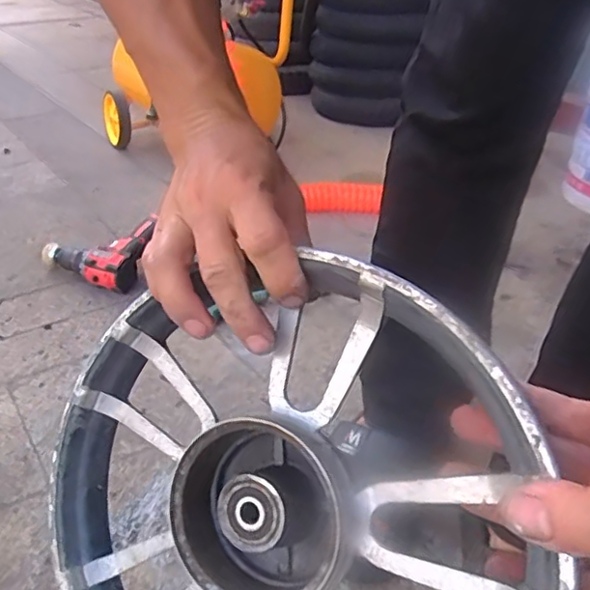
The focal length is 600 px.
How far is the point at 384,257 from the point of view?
570mm

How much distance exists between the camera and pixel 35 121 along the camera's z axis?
1.517 m

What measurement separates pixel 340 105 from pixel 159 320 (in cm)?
148.9

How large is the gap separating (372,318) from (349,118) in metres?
1.516

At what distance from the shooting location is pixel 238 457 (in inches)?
13.30

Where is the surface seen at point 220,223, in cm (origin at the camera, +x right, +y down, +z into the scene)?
(-4.0, -3.7, 30.4)

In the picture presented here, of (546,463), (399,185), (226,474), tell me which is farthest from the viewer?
(399,185)

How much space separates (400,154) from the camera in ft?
1.747

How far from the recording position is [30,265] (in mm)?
956

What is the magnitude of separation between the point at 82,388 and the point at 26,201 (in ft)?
3.125

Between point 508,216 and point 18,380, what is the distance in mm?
593

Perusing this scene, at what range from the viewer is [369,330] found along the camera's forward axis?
1.008 ft

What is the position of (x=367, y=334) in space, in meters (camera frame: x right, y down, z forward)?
(0.033, 0.020, 0.307)

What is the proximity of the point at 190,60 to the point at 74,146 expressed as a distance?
1189 millimetres

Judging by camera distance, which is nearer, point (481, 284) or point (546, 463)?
point (546, 463)

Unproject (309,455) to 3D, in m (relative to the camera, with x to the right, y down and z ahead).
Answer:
(0.005, 0.075, 0.285)

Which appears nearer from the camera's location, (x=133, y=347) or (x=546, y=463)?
(x=546, y=463)

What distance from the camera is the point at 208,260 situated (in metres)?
0.296

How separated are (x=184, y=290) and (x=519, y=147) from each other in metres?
0.329

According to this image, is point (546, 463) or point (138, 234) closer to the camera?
point (546, 463)

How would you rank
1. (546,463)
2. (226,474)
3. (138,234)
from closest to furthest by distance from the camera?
(546,463)
(226,474)
(138,234)

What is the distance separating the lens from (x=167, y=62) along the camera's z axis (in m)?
0.342

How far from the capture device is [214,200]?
0.306 m
